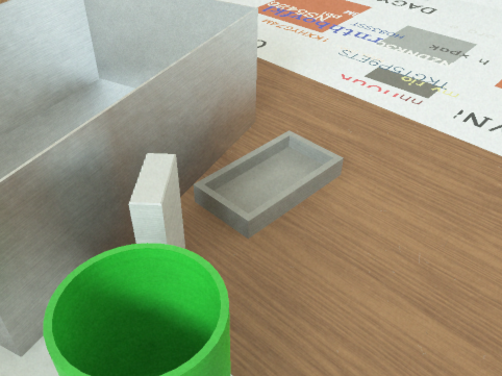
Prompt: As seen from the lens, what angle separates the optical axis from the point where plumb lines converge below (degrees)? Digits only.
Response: 52

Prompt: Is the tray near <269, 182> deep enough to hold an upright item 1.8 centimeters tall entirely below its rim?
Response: No

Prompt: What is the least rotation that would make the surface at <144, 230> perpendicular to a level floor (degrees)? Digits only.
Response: 0

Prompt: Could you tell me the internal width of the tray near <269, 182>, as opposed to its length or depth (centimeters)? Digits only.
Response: 4.6

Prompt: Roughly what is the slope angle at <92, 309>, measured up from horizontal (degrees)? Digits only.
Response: 90

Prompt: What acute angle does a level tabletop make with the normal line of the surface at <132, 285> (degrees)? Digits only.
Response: 0

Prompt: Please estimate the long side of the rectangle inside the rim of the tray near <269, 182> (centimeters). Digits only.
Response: 9.6

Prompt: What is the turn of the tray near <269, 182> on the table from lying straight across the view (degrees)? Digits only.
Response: 46

